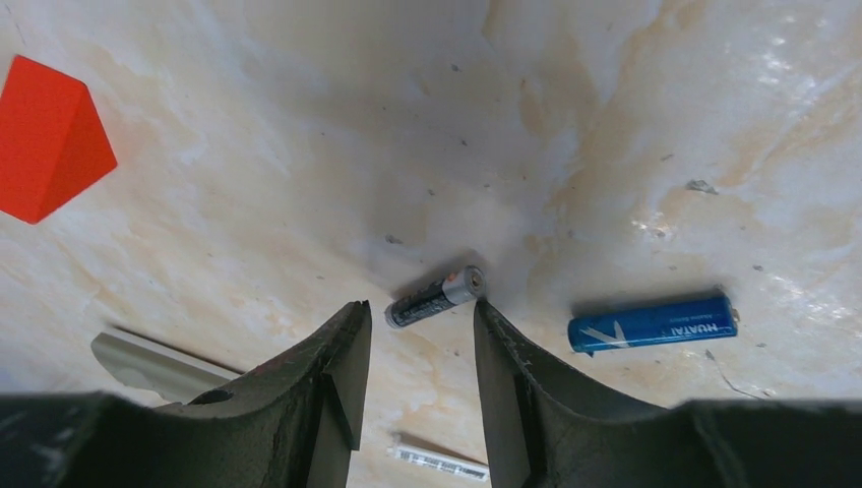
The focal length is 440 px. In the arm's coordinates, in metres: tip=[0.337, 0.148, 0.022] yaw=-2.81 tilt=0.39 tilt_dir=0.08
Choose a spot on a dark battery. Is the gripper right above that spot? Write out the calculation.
Dark battery: pixel (458, 289)
Spot straight below the gripper: (419, 307)
Offset right in the picture ≈ 0.013 m
Offset up in the picture ≈ 0.017 m
Picture right, in the arm's axes = (cos(yaw), sin(yaw)) = (cos(-2.81), sin(-2.81)) = (-0.946, -0.326)
Picture up, in the arm's axes = (-sin(yaw), cos(yaw)) = (0.326, -0.946)
Move = offset right · picture right + offset up · picture up = 0.013 · (-0.946, -0.326) + 0.017 · (0.326, -0.946) = (-0.007, -0.020) m
Goal = tip + move = (0.337, 0.148) + (-0.007, -0.020) = (0.330, 0.128) m
Distance to move = √((-0.007)² + (-0.020)²) = 0.021 m
Lined up (within 0.02 m)? 0.021 ≥ 0.02, so no
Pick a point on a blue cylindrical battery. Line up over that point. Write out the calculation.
Blue cylindrical battery: pixel (689, 320)
Spot straight below the gripper: (419, 307)
Offset right in the picture ≈ 0.074 m
Offset up in the picture ≈ 0.028 m, after correcting for the viewing angle (in raw pixels, the point is below the landing spot)
Picture right, in the arm's axes = (cos(yaw), sin(yaw)) = (cos(-2.81), sin(-2.81)) = (-0.946, -0.326)
Picture up, in the arm's axes = (-sin(yaw), cos(yaw)) = (0.326, -0.946)
Move = offset right · picture right + offset up · picture up = 0.074 · (-0.946, -0.326) + 0.028 · (0.326, -0.946) = (-0.061, -0.051) m
Goal = tip + move = (0.337, 0.148) + (-0.061, -0.051) = (0.276, 0.097) m
Distance to move = √((-0.061)² + (-0.051)²) = 0.080 m
Lined up to begin with (within 0.02 m)? 0.080 ≥ 0.02, so no
